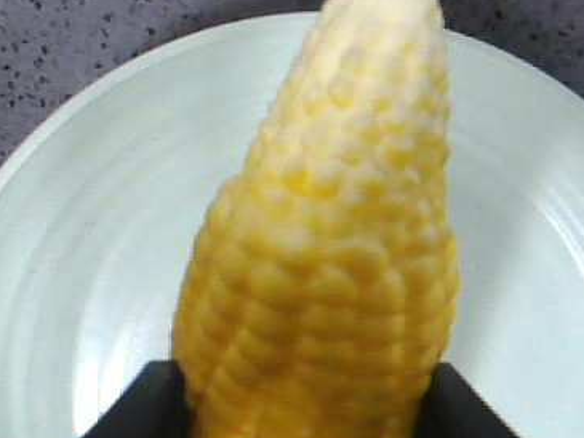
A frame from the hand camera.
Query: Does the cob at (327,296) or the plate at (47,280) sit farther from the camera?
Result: the plate
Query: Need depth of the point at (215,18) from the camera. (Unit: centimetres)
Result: ~20.4 cm
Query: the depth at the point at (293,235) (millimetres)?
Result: ~98 mm
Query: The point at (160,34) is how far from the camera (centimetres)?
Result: ~20.4 cm
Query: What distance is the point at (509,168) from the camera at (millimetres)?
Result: ~198 mm
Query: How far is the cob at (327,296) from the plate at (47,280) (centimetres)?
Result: ~12.0 cm
